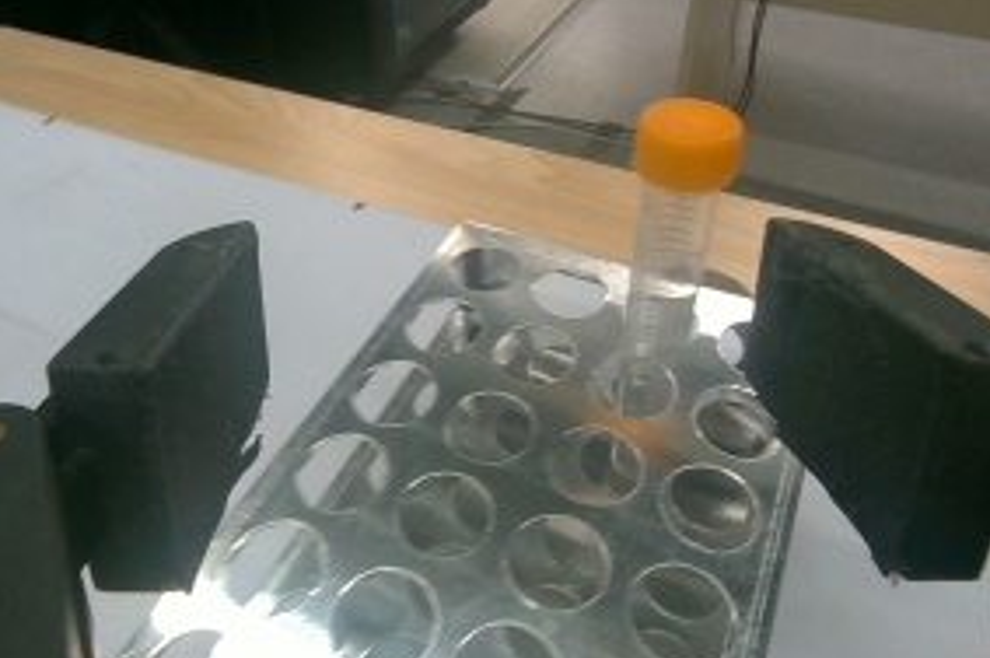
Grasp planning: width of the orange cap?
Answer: 2.0 centimeters
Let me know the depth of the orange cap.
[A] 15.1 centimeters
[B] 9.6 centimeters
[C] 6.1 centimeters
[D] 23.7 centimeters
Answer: A
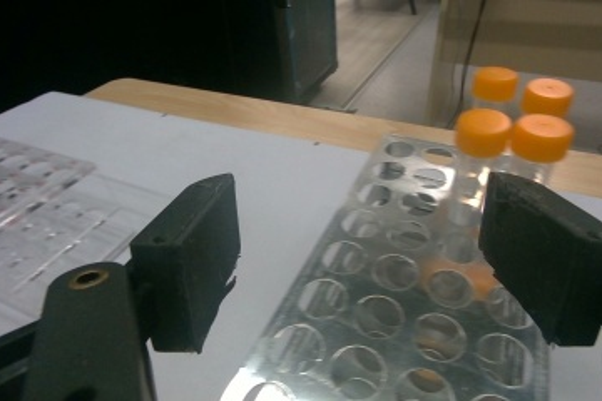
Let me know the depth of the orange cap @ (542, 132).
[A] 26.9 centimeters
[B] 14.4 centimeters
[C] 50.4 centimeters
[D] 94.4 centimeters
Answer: B
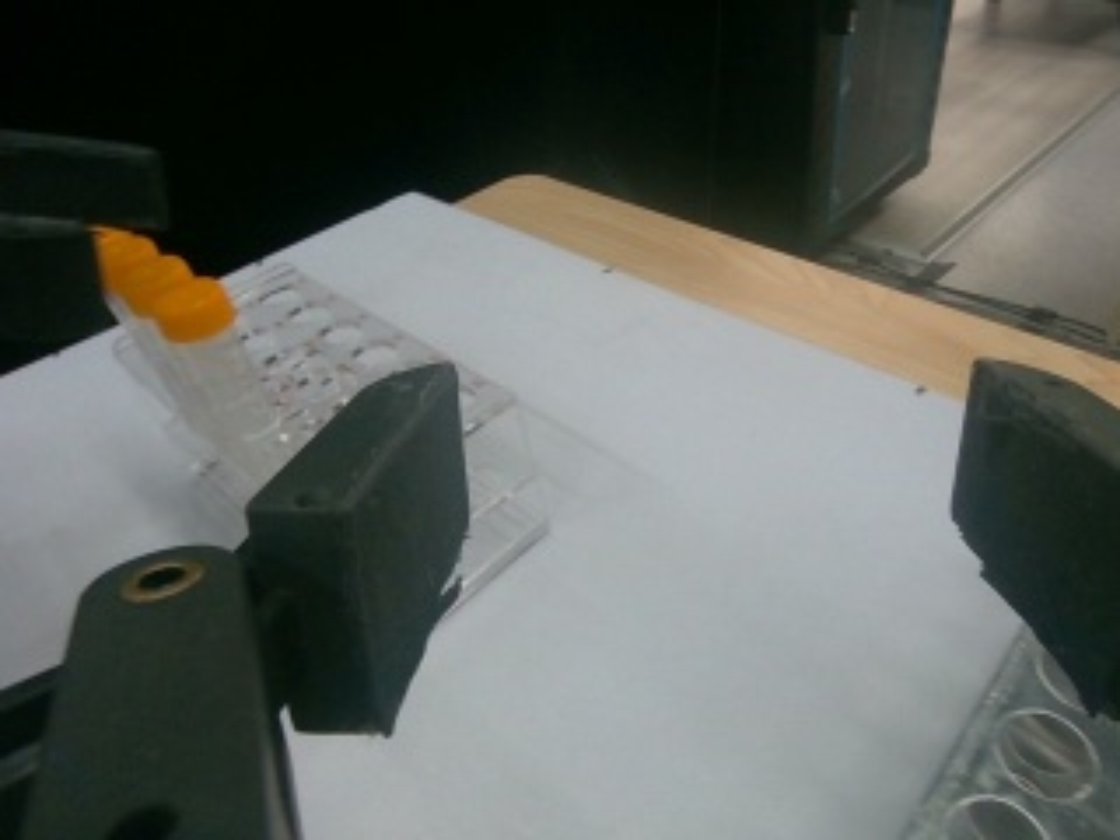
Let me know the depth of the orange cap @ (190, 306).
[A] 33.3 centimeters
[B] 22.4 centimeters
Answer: B
